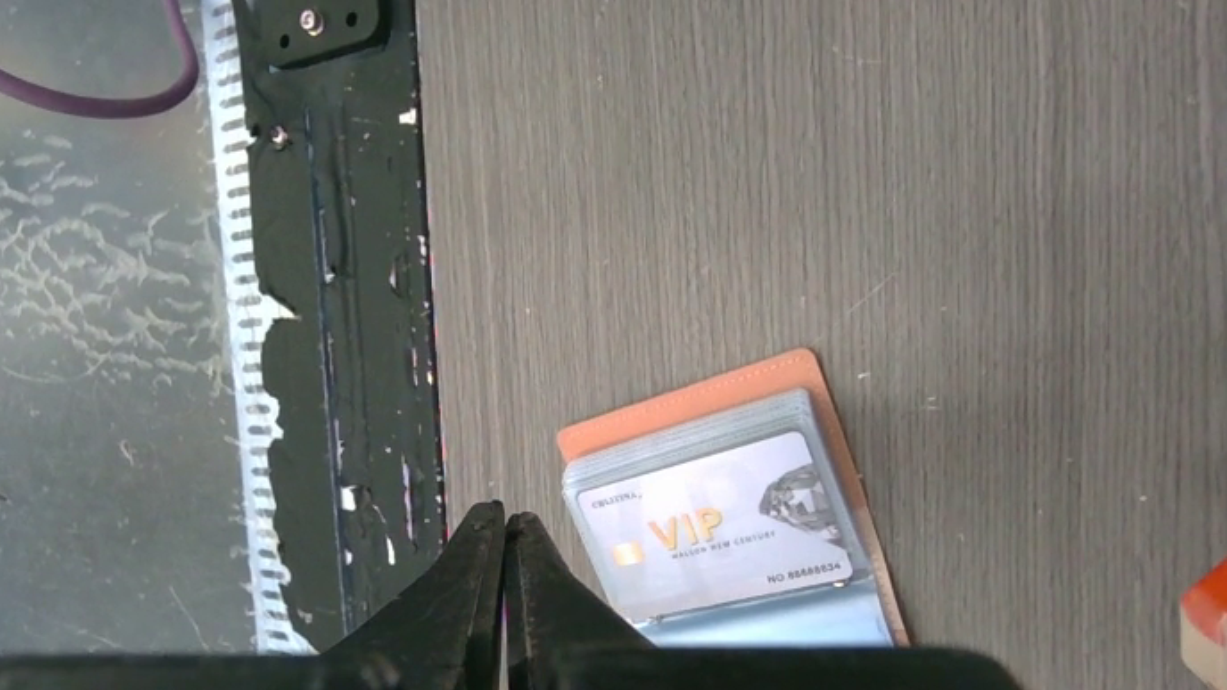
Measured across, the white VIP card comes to 5 centimeters.
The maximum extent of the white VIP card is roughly 9 centimeters.
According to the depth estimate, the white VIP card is 27 centimeters from the camera.
